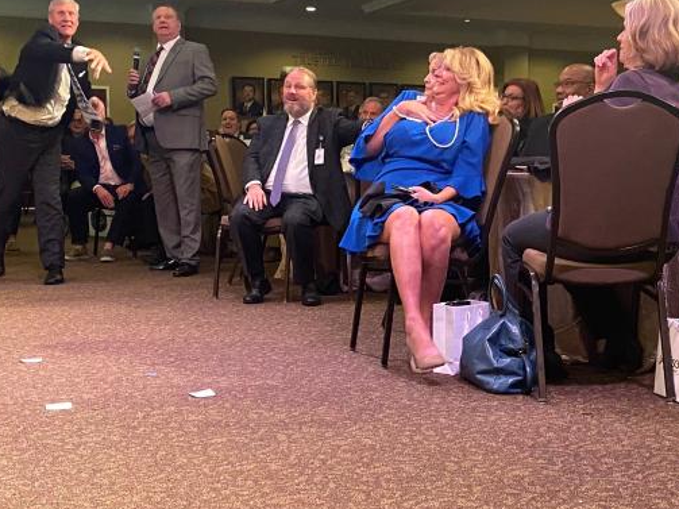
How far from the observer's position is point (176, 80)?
17.8 ft

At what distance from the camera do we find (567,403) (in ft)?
8.73

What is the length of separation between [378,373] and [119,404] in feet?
2.78

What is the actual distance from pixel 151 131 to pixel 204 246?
1.47 metres

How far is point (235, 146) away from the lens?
532cm

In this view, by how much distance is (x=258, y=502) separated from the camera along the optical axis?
6.22 ft

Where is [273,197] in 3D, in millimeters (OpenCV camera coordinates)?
(-337, -290, 4605)

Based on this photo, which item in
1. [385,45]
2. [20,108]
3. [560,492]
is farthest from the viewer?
[385,45]

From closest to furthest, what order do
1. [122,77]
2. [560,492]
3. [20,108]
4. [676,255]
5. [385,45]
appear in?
[560,492], [676,255], [20,108], [122,77], [385,45]

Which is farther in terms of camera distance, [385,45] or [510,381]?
[385,45]

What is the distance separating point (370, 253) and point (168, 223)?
109 inches

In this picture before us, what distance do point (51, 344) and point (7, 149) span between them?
1939 mm

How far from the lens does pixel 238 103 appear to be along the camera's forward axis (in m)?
13.3

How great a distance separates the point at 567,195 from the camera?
8.48 ft

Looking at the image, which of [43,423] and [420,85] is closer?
[43,423]

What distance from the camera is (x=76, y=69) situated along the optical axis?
17.2ft

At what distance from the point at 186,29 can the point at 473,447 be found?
11.1 m

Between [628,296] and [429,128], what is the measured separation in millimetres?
895

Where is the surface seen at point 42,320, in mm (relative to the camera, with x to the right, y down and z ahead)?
(-1303, 288, 3994)

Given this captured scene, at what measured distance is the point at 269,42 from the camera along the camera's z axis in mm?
13336

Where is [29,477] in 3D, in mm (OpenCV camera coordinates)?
(-693, 495, 2050)

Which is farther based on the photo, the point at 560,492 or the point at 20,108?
the point at 20,108

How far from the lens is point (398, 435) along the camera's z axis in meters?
2.35
